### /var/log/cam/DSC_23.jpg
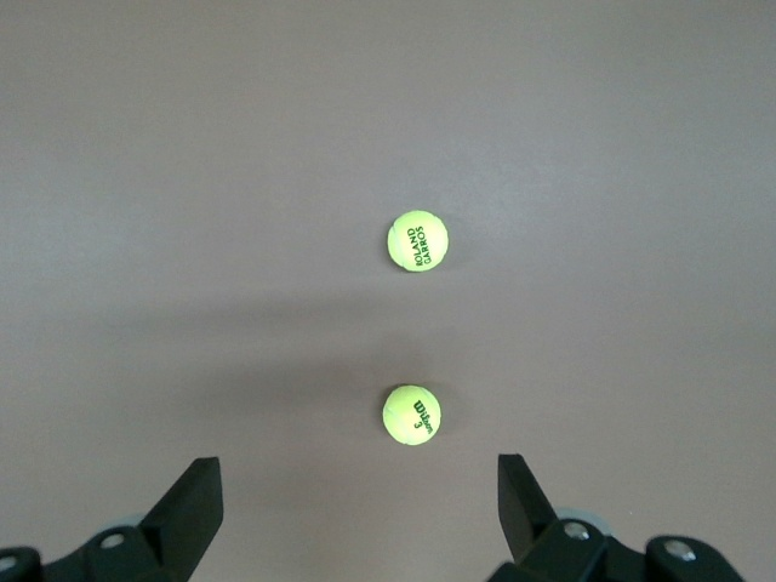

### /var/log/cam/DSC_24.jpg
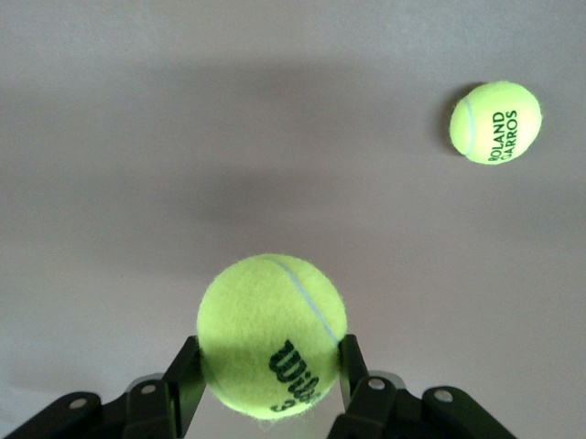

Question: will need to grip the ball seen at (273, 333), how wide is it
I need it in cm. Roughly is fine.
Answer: 6 centimeters

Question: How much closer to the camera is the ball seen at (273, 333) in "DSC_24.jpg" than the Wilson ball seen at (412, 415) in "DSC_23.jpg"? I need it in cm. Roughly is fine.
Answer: 40 centimeters

